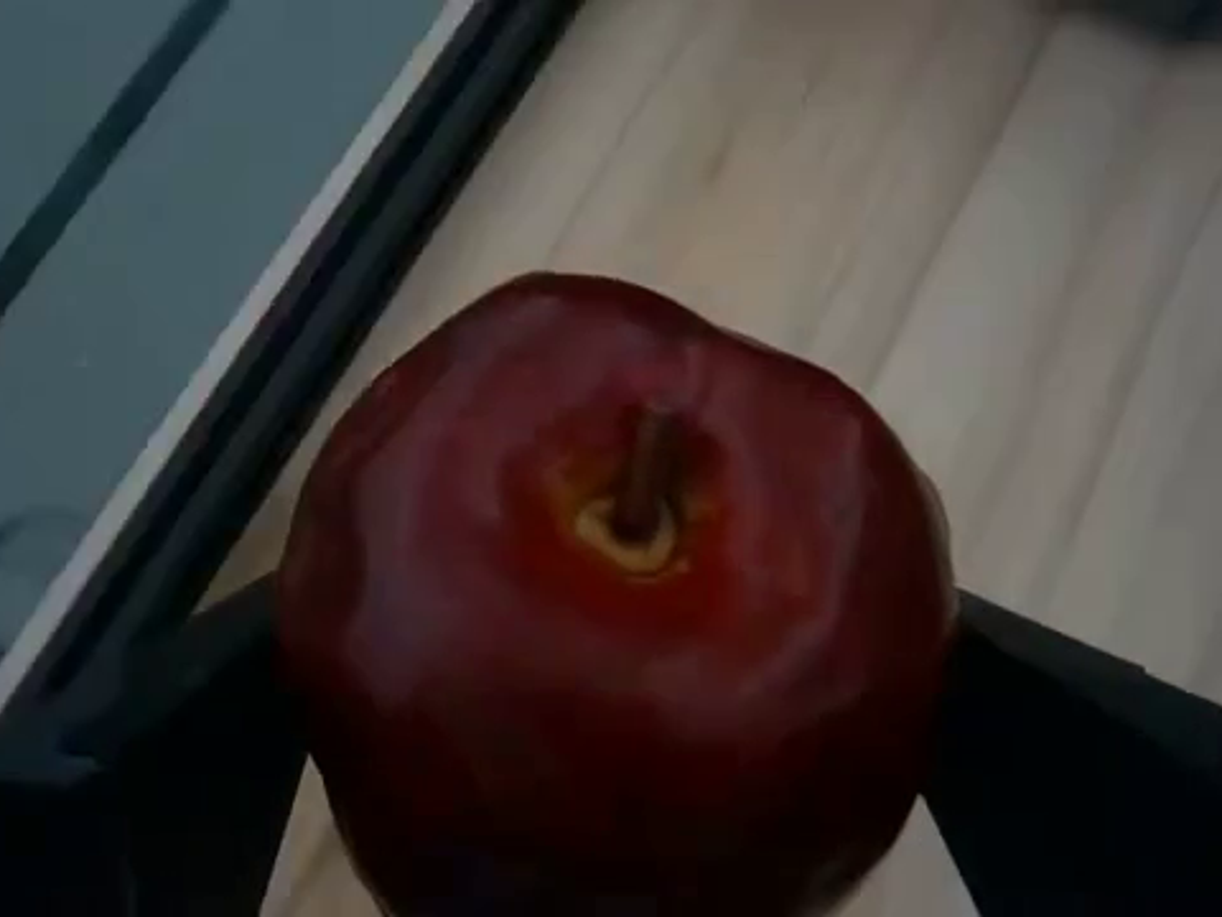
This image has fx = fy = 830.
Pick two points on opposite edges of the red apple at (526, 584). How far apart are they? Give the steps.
Actual size ~ 6.6 cm
Edge pixels: (277, 592), (947, 573)
Size in pixels = sqrt((947 - 277)**2 + (592 - 573)**2) = 670 px
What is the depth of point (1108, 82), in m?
0.224
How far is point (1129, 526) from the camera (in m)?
0.193
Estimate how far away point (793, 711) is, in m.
0.067
